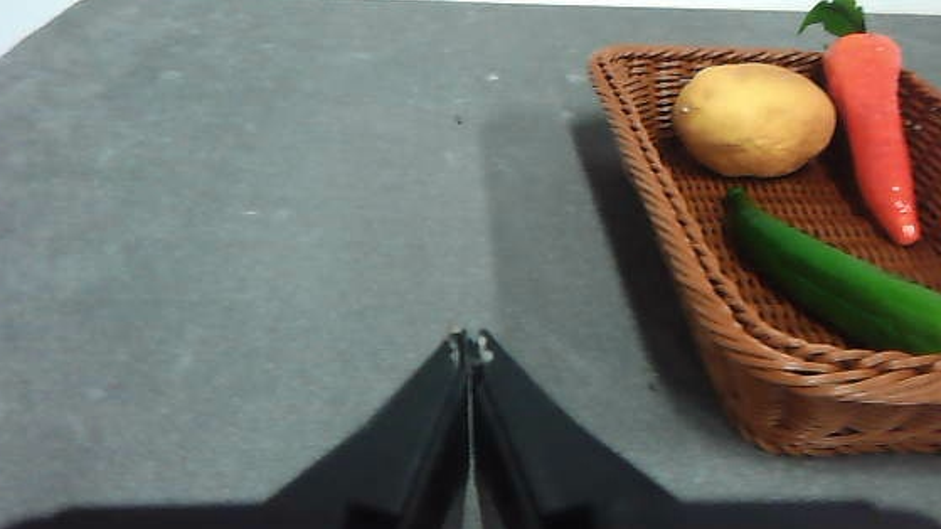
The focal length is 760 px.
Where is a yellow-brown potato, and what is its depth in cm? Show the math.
Location: (756, 118)
Endpoints: (754, 63), (754, 177)
Size in pixels = 177 - 63 = 114 px
Physical size ≈ 6.2 cm
Depth = focal length × physical size / size in pixels = 760 × 6.2 / 114 = 41.3 cm
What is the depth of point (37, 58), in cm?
56.1
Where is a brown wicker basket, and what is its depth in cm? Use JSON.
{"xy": [711, 304], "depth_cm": 25.7}
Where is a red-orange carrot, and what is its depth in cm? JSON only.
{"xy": [874, 127], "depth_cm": 40.3}
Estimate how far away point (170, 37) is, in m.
0.616
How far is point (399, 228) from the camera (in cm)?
38.7
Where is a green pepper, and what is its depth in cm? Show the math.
Location: (845, 285)
Endpoints: (833, 328), (867, 262)
Size in pixels = √((867 - 833)² + (328 - 262)²) = 74 px
Physical size ≈ 3.0 cm
Depth = focal length × physical size / size in pixels = 760 × 3.0 / 74 = 30.8 cm
